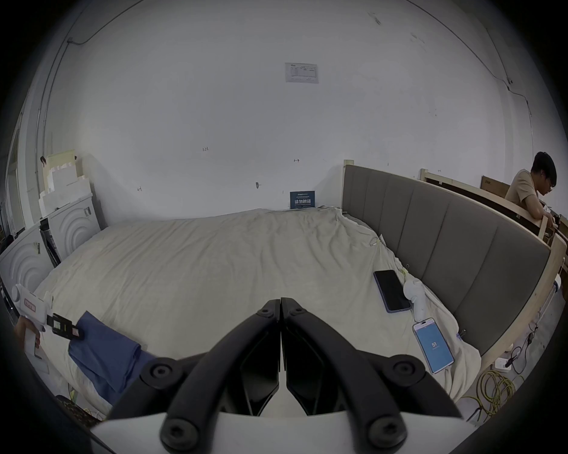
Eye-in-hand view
Prompt: Which of point [211, 333] and point [386, 92] is at the greater distance from the camera?
Response: Point [386, 92]

Prompt: As seen in the photo, which lies farther from the camera: point [217, 202] or point [360, 211]?
Response: Point [217, 202]

Prompt: What depth would a depth sensor at the camera report for point [424, 281], in centimeters?
Response: 40.1cm

